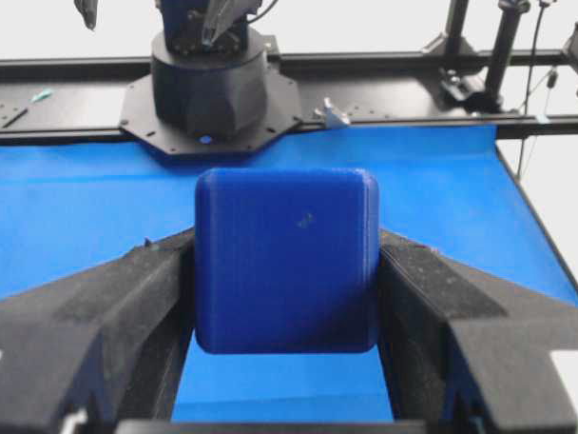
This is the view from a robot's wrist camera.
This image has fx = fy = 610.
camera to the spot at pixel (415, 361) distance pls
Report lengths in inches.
5.1 inches

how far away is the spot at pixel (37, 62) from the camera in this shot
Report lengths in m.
0.774 metres

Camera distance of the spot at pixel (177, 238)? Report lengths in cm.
14.7 centimetres

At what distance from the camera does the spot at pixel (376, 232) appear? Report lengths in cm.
13.7 centimetres

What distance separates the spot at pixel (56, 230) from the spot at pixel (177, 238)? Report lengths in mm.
456 millimetres

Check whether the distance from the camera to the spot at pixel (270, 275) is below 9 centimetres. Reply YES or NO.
NO

